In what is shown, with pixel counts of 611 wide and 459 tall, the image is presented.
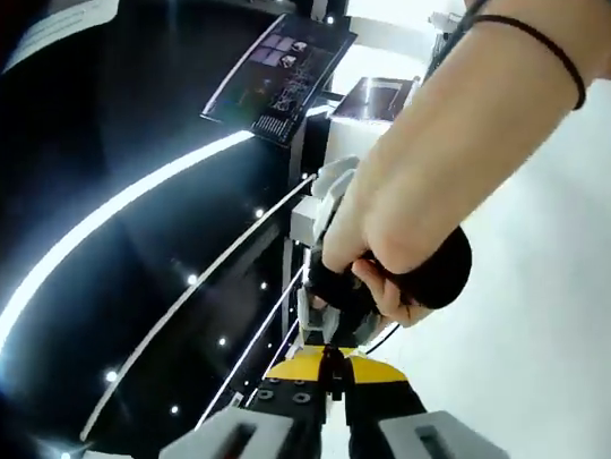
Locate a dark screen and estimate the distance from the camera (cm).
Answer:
(278,74), 70.6 cm

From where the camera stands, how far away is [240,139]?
7.998 feet

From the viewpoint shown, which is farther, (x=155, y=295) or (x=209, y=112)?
(x=155, y=295)

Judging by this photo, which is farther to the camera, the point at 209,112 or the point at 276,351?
the point at 276,351

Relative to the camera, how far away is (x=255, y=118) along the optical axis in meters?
0.71

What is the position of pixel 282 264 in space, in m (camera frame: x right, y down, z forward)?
(-0.557, 0.829, 5.620)

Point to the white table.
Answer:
(561, 333)

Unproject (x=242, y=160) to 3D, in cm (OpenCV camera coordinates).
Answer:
(-89.9, -97.2, 319.6)

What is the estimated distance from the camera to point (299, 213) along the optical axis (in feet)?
15.28

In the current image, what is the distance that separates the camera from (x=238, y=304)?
4291 millimetres

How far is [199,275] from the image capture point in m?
2.84

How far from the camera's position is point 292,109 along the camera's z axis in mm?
711

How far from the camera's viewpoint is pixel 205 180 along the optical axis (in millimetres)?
2727

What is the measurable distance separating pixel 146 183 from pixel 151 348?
2323 millimetres

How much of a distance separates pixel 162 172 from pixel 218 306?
2740 mm

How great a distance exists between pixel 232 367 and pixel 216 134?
4887 mm

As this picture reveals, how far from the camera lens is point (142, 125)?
164.3 cm

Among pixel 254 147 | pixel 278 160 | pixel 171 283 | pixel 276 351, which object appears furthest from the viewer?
pixel 276 351

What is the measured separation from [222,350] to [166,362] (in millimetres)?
1556
